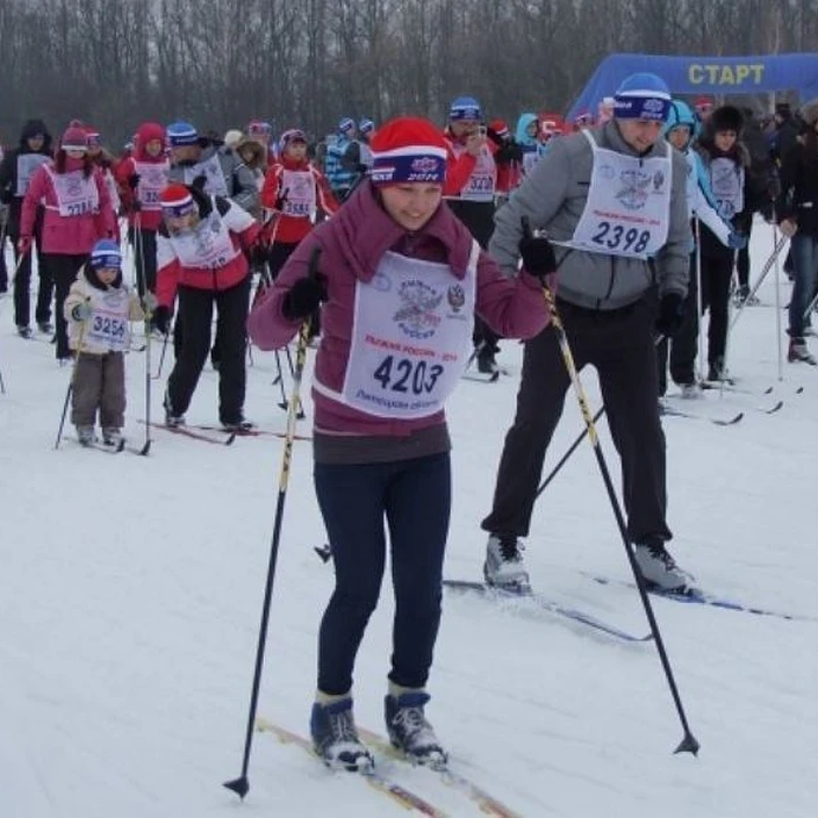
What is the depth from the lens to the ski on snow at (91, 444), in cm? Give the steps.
Opposite edges: (62, 439), (125, 446)
Actual size across the line of sight ≈ 42.0 cm
Size in the image = sqrt((125 - 62)^2 + (446 - 439)^2) = 63 px
Focal length ≈ 1450 px
Distance = focal length * actual size / size in the image = 1450 * 42.0 / 63 = 966.7 cm
